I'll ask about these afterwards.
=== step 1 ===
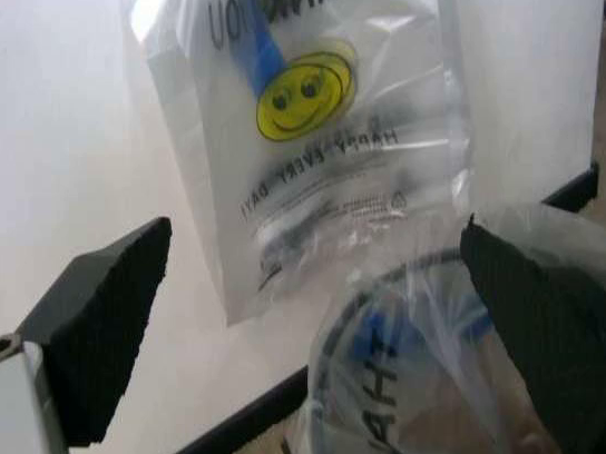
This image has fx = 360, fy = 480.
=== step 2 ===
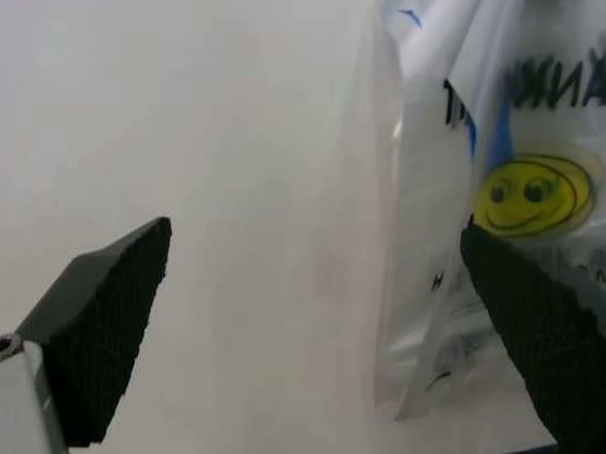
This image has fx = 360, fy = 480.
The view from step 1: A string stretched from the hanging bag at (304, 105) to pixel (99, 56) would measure 21.9 cm.
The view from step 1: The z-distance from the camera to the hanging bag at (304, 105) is 41.7 cm.
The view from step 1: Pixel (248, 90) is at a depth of 37.7 cm.
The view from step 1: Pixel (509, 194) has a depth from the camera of 57.5 cm.
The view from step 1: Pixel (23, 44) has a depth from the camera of 33.3 cm.
